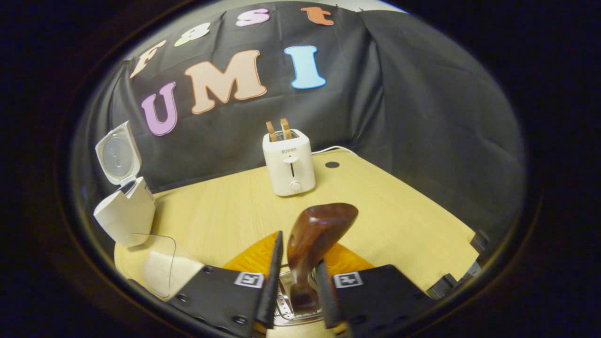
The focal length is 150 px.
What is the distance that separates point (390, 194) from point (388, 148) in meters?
0.588

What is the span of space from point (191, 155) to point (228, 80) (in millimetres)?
455

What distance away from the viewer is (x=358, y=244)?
0.240 m

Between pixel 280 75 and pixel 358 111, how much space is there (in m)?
0.446

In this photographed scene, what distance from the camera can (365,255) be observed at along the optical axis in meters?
0.213

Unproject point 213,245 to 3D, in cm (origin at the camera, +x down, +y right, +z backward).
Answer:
(18.9, -19.5, -26.7)

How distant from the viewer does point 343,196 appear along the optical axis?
38.7 cm

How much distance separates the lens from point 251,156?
71.4 centimetres

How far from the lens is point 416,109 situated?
1.777 feet

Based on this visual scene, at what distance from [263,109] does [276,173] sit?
42.4cm

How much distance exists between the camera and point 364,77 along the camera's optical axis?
61.6cm

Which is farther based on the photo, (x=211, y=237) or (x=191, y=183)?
(x=191, y=183)

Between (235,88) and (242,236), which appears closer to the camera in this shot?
(242,236)

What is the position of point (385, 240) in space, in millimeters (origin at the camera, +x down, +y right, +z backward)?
(151, 169, -232)

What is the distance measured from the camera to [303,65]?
558mm

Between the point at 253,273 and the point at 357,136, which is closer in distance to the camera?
the point at 253,273

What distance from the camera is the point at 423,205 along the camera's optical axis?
0.285 m
